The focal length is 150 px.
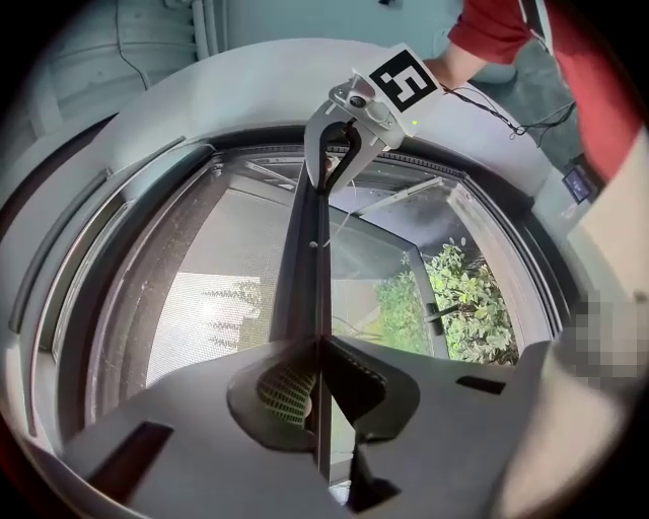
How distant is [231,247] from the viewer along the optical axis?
31.4 cm

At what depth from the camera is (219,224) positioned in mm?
326

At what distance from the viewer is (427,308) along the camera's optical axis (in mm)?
488

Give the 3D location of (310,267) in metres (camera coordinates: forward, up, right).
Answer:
(0.133, -0.007, -0.011)

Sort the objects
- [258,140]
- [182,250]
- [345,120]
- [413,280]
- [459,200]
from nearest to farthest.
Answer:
[345,120]
[182,250]
[258,140]
[459,200]
[413,280]

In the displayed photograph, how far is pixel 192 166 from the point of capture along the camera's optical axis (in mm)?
251

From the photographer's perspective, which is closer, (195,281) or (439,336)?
(195,281)

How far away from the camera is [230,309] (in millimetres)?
251

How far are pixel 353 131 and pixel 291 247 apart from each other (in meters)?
0.156

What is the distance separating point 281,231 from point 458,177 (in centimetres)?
56.6

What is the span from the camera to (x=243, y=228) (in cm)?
35.6

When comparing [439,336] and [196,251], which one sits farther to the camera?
[439,336]

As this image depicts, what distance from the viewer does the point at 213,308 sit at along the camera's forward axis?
0.237m

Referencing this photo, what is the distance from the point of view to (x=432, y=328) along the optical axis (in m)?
0.443

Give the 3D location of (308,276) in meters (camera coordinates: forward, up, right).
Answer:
(0.129, -0.015, -0.013)

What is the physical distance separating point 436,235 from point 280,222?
704 mm

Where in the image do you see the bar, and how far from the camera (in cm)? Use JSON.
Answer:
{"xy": [303, 253], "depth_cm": 13.6}

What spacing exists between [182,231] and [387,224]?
674mm
